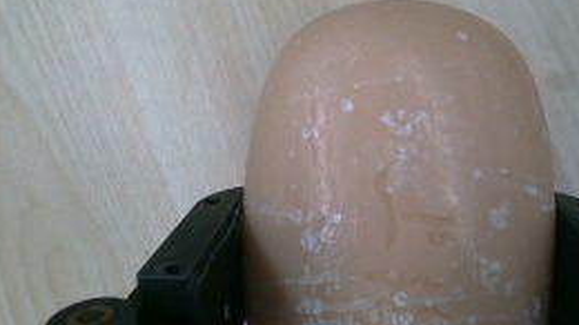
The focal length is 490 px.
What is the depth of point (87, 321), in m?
0.064
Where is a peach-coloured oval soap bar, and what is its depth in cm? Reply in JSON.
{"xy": [399, 205], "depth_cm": 7.2}
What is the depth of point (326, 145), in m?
0.074
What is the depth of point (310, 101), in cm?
7.6
